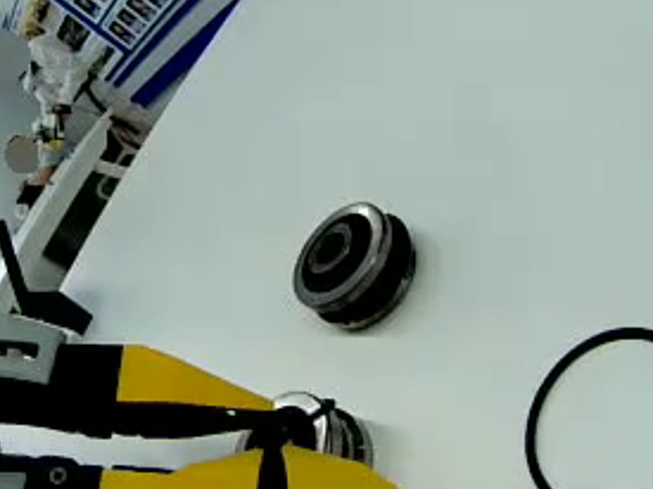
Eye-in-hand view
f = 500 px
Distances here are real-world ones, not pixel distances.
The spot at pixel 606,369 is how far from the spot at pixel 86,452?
28.9 cm

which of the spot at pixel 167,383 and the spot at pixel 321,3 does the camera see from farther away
The spot at pixel 321,3

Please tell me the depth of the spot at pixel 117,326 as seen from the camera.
35.1 cm

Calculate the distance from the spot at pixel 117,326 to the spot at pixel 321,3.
34.1 cm

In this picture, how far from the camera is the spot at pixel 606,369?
10.2 cm

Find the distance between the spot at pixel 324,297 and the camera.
16.3 cm

